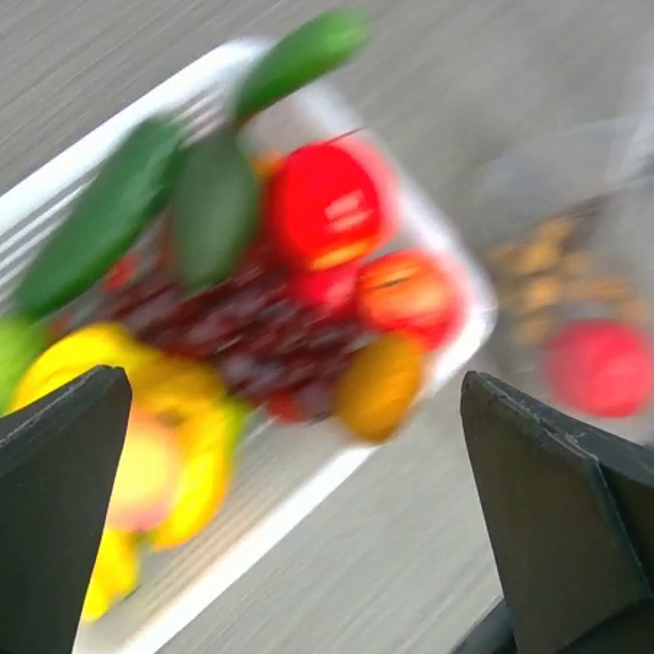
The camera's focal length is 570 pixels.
The red round fruit at (600, 366) on the left side of the tool?
A) Yes B) No
Answer: B)
Tell me the distance between the camera and the red round fruit at (600, 366).
A) 403 mm B) 679 mm
Answer: A)
